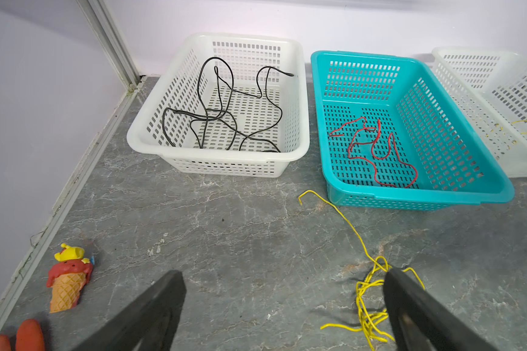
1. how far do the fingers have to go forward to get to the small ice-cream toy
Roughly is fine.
approximately 11 centimeters
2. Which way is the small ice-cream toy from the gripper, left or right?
left
